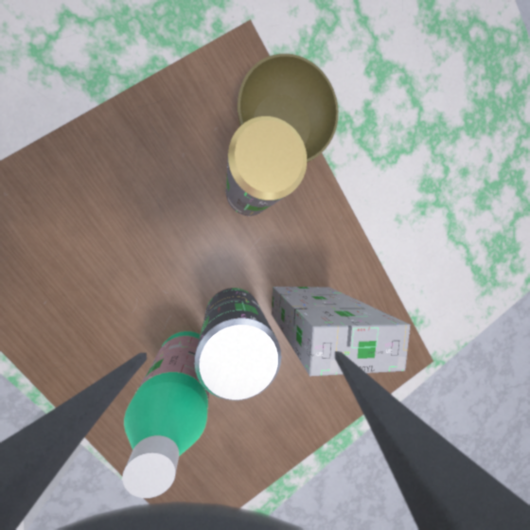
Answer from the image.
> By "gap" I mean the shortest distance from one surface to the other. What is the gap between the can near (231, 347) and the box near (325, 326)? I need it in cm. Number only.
1.5
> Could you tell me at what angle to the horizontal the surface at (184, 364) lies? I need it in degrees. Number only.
90
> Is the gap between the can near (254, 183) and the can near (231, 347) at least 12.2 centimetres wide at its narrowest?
no
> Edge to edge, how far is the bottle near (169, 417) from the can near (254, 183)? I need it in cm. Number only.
15.2
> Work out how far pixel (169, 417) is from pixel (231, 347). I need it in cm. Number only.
6.4
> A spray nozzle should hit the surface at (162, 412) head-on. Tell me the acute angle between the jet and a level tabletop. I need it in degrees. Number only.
31
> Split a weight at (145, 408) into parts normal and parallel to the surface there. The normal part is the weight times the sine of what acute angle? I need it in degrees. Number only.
31
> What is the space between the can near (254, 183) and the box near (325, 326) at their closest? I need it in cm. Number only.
9.0
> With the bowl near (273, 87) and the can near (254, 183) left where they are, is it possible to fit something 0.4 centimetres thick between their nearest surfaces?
yes
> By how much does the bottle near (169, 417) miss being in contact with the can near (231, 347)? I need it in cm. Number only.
1.2
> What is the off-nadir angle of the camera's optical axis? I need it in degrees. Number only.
12
